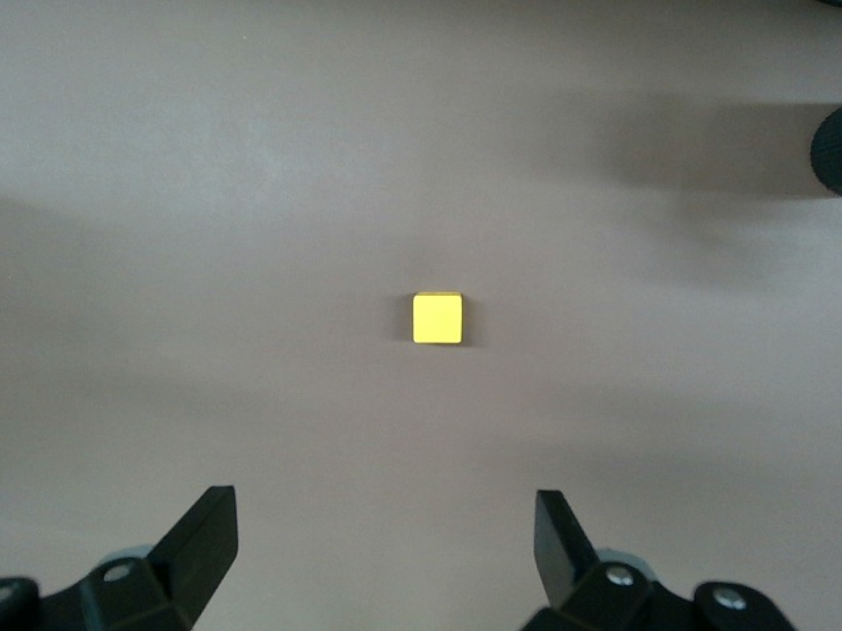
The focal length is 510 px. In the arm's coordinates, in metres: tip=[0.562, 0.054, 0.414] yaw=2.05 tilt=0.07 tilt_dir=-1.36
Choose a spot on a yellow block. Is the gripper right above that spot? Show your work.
Yellow block: pixel (437, 320)
Where the gripper would land: (435, 340)
Offset right in the picture: about 0.002 m
Offset up in the picture: about 0.021 m
Picture right, in the arm's axes = (cos(yaw), sin(yaw)) = (cos(2.05), sin(2.05)) = (-0.461, 0.887)
Picture up, in the arm's axes = (-sin(yaw), cos(yaw)) = (-0.887, -0.461)
Move = offset right * picture right + offset up * picture up = 0.002 * (-0.461, 0.887) + 0.021 * (-0.887, -0.461) = (-0.020, -0.008) m
Goal = tip + move = (0.562, 0.054) + (-0.020, -0.008) = (0.542, 0.046) m
Length of the move = sqrt((-0.020)^2 + (-0.008)^2) = 0.022 m
Lined up (within 0.02 m)? 0.022 >= 0.02, so no
